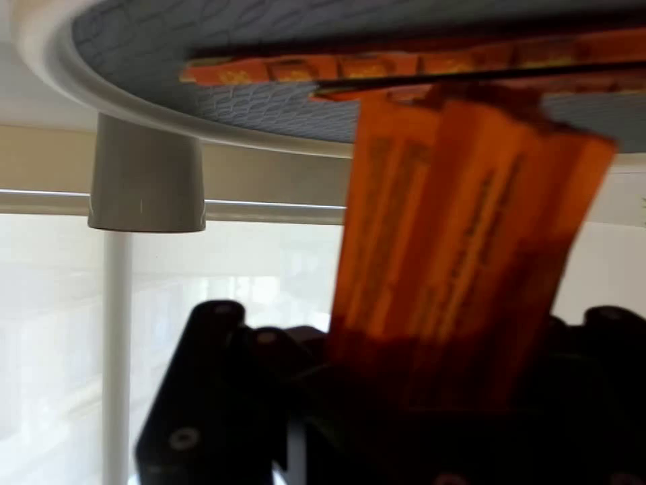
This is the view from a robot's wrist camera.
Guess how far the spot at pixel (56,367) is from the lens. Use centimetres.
~94.2 cm

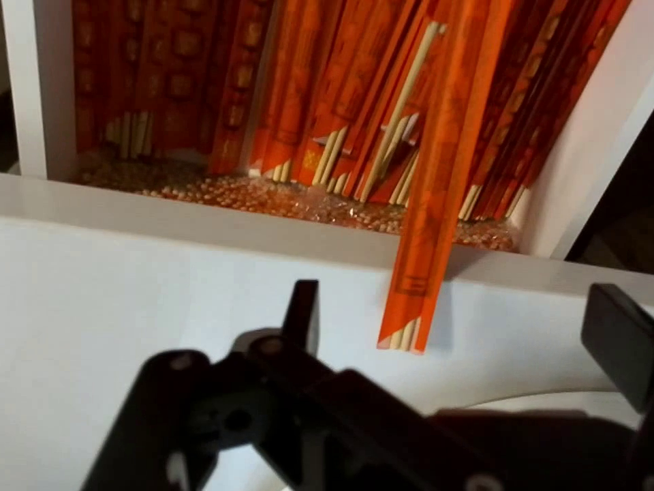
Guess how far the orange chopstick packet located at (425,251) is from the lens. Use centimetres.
~24.9 cm

